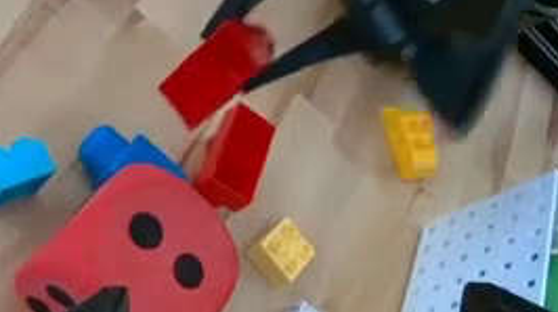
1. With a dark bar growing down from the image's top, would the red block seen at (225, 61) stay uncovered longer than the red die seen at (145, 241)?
No
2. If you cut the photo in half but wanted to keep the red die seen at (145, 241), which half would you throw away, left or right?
Right
